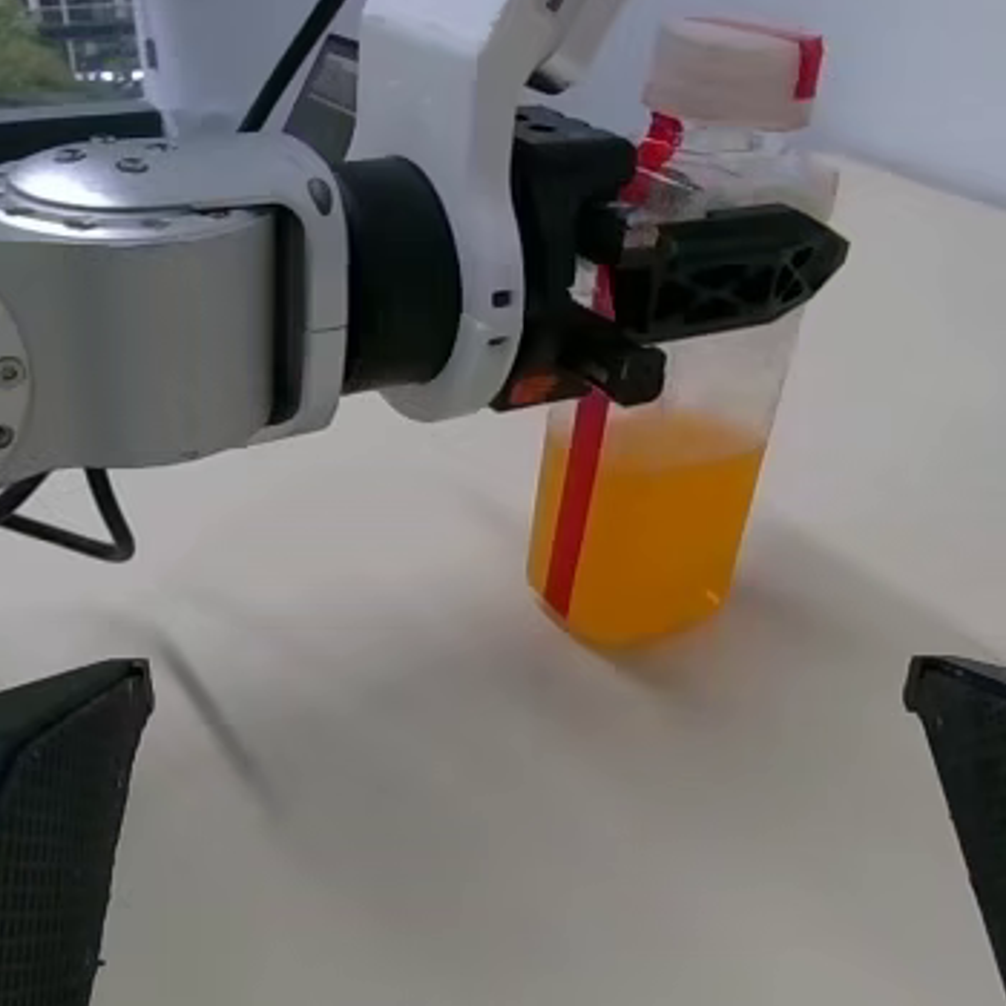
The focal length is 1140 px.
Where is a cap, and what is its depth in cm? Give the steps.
Position in the image: (722, 70)
Edges: (655, 62), (817, 85)
Apparent size = √((817 − 655)² + (85 − 62)²) = 164 px
Actual size ≈ 3.6 cm
Distance = focal length × actual size / apparent size = 1140 × 3.6 / 164 = 25.0 cm
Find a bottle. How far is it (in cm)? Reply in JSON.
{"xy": [645, 487], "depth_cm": 29.8}
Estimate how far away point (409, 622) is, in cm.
35.4
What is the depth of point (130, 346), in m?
0.200
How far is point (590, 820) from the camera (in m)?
0.280
